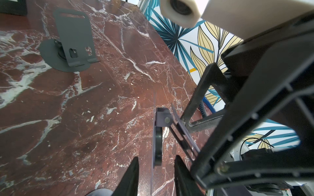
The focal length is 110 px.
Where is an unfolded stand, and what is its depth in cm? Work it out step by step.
Position in the image: (71, 42)
Opposite edges: (38, 47), (91, 34)
Size in the image = √((91 − 38)² + (47 − 34)²) = 55 px
Physical size ≈ 10.4 cm
Depth = focal length × physical size ÷ size in the image = 110 × 10.4 ÷ 55 = 20.8 cm
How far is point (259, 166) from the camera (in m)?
0.060
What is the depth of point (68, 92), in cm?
20.7
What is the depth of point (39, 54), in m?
0.207
